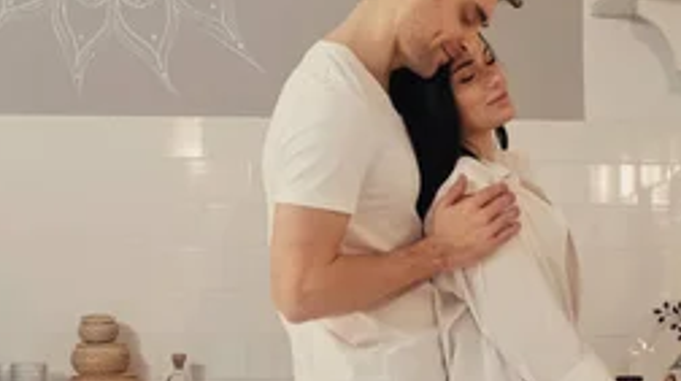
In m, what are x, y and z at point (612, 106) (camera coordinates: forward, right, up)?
(4.81, 0.63, 0.20)

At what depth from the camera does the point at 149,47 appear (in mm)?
4763

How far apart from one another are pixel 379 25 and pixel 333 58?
0.10m

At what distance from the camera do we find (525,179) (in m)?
2.87

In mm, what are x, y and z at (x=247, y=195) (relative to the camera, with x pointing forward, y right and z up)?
(4748, -215, -13)

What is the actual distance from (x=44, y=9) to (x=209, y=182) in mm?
557

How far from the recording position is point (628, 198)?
4.82m

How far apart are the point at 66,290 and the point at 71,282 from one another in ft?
0.07

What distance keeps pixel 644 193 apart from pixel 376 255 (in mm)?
2190

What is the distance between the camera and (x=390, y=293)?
271 cm

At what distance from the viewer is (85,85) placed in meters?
4.75

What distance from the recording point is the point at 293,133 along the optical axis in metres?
2.72

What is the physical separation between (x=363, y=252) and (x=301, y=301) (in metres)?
0.16

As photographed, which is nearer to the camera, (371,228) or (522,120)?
(371,228)

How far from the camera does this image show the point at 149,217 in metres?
4.73

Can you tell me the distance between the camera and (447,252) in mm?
2704

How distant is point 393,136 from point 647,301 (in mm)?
2161

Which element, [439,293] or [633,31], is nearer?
[439,293]

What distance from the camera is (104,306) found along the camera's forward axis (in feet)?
15.4

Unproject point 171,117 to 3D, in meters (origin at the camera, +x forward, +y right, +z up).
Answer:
(4.75, -0.39, 0.17)

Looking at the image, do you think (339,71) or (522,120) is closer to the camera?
(339,71)
